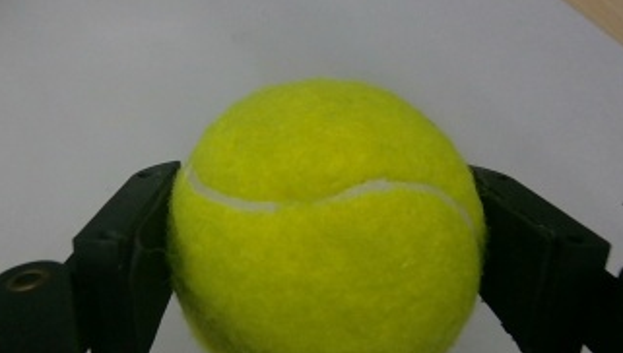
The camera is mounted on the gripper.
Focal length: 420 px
What's the distance from my viewpoint to the spot at 478,144 (centimeters)? A rough figure will do. Return JSON. -> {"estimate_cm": 20}
Please estimate how far the spot at 478,144 lies from the spot at 325,264. (in centimeters) A rough figure will do. Return JSON. -> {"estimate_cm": 15}
Find the depth of the spot at 20,282. (in centimeters) A rough figure will do. Return JSON. -> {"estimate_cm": 6}
does the spot at 136,169 sit further than 32 cm away from the lens
Return JSON. -> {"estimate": false}
